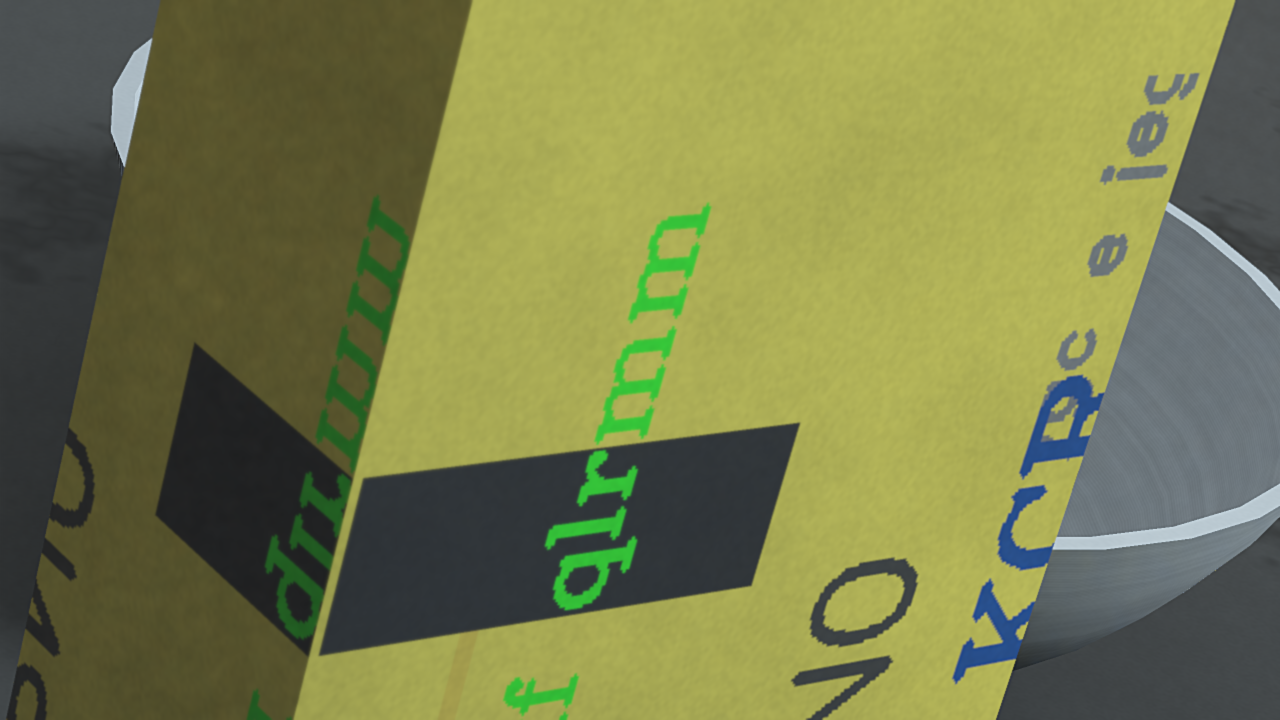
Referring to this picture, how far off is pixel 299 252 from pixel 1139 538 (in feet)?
0.657

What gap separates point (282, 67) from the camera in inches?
12.10

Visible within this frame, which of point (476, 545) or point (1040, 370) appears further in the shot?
point (1040, 370)

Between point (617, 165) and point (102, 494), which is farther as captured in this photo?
point (102, 494)

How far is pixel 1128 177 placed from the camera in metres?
0.347

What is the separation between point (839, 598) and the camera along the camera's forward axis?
35.0cm

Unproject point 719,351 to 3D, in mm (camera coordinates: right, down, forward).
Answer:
(7, -1, 324)

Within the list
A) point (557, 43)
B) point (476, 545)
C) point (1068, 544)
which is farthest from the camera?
point (1068, 544)

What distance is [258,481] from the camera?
31.5cm

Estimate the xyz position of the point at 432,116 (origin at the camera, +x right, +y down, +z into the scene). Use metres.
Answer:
(-0.015, -0.018, 0.294)

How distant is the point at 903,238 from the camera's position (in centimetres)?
33.2

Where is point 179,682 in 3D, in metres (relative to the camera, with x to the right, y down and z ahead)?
(-0.038, 0.026, 0.325)

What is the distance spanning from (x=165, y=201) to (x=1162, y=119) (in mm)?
88

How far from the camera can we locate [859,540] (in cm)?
34.8

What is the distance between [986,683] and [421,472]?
8.2cm

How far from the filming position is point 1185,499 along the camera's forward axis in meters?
0.555

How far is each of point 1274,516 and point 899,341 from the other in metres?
0.183

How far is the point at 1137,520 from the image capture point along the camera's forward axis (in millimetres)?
560

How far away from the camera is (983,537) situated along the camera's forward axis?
359 millimetres

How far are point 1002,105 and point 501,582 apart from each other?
5.8cm

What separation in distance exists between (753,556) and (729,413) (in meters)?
0.017

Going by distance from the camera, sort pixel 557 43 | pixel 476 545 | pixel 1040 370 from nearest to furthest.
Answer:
pixel 557 43 → pixel 476 545 → pixel 1040 370
